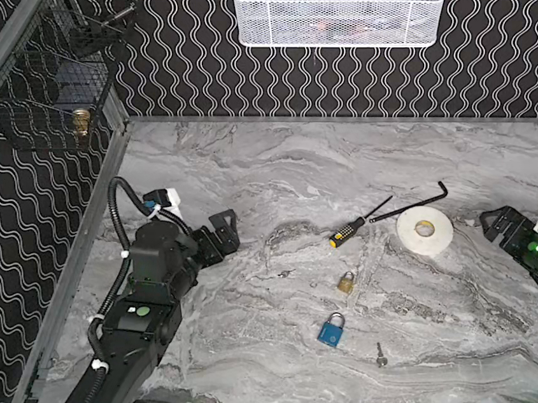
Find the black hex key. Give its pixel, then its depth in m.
(440, 184), 1.096 m
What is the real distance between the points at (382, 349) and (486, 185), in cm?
46.2
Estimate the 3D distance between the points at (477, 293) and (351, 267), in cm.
25.1
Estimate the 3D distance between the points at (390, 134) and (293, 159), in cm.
25.8
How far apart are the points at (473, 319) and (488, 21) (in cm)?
63.5
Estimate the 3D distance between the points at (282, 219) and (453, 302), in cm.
38.8
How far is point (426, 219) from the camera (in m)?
1.042
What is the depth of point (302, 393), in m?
0.822
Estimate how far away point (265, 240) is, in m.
1.005
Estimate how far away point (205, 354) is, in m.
0.859
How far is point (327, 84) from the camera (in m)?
1.192
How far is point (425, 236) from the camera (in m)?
1.005
